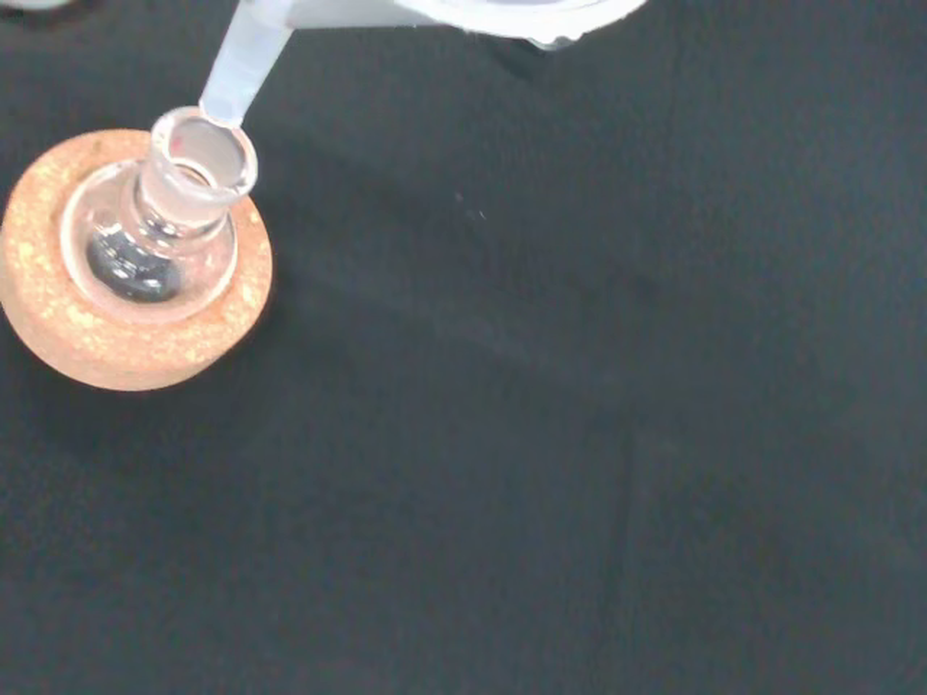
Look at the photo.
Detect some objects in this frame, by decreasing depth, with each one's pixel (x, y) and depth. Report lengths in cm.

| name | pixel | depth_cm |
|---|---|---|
| cork ring stand | [42, 301] | 25.1 |
| clear glass flask | [152, 239] | 24.8 |

